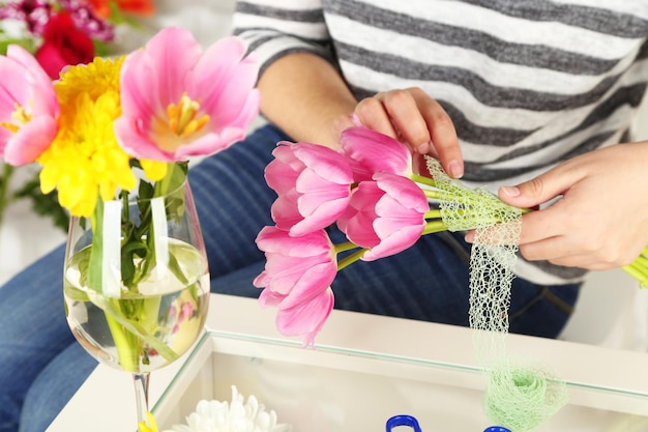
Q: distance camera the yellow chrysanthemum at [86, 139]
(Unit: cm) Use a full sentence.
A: Relative to the camera, the yellow chrysanthemum at [86, 139] sits at a depth of 66.8 cm.
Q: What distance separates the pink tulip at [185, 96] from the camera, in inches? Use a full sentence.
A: From the lens, the pink tulip at [185, 96] is about 27.0 in away.
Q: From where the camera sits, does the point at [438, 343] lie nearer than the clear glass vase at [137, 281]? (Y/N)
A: N
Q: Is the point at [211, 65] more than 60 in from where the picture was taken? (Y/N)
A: N
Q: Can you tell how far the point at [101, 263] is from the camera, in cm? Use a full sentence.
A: The point at [101, 263] sits 72.5 cm from the camera.
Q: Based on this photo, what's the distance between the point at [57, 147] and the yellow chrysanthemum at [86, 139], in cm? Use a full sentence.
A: Measured in 3D, the distance from the point at [57, 147] to the yellow chrysanthemum at [86, 139] is 1.6 cm.
